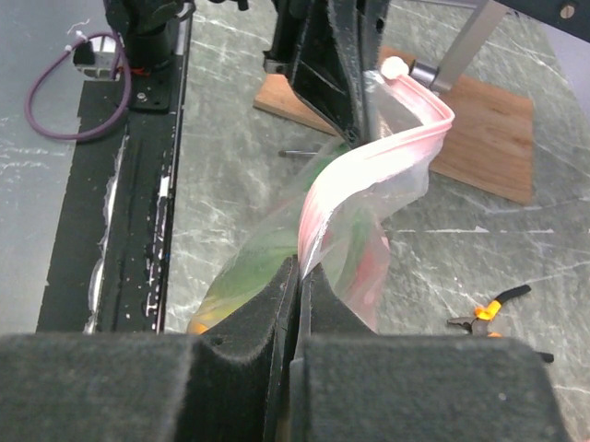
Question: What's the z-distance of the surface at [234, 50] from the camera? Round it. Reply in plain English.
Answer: Approximately 64 cm.

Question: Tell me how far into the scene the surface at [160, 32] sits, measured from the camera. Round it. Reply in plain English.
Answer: Looks like 54 cm.

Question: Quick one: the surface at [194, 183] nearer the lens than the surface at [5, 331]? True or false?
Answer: False.

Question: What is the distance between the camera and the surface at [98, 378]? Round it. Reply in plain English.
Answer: That's 3 cm.

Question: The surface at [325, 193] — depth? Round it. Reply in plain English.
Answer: Estimated at 13 cm.

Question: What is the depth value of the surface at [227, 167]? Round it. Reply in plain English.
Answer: Maybe 54 cm.

